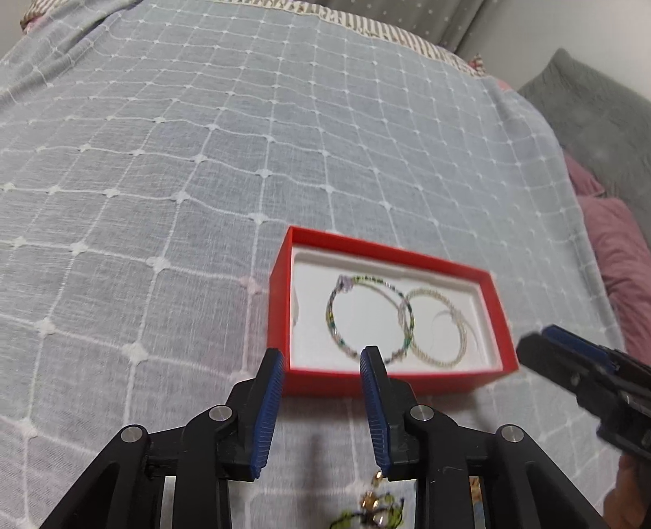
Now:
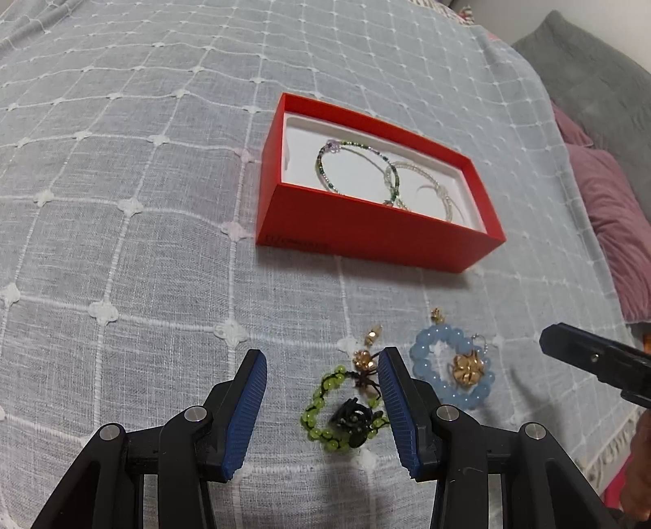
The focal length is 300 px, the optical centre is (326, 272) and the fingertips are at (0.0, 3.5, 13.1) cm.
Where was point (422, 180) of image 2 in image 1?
[438, 307]
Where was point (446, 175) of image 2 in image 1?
[464, 293]
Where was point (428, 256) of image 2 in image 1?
[438, 389]
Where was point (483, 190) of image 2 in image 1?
[499, 306]
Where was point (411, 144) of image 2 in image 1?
[428, 265]
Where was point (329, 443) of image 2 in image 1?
out of view
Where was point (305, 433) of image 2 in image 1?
out of view
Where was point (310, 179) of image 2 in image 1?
[320, 335]
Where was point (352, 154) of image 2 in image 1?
[365, 289]
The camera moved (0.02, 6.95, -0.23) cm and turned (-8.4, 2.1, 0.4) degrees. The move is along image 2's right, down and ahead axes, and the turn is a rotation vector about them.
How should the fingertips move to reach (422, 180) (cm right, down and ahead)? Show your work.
In image 1: (438, 307)
Lens distortion: too large to triangulate
Depth by eye ≈ 22.9 cm
Right of the camera ≈ 7.9 cm
Down from the camera ≈ -7.5 cm
From the fingertips = (right, down, depth) − fingertips = (7.9, -7.5, 22.9) − (0.0, 3.5, 13.1) = (7.9, -11.0, 9.8) cm
Between the fingers? no
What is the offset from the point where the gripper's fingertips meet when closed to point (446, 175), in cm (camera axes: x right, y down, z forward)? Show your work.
In image 1: (464, 293)
Lens distortion: too large to triangulate
Depth by eye ≈ 24.5 cm
Right of the camera ≈ 10.9 cm
Down from the camera ≈ -8.7 cm
From the fingertips = (right, down, depth) − fingertips = (10.9, -8.7, 24.5) − (0.0, 3.5, 13.1) = (10.9, -12.2, 11.4) cm
Between the fingers? no
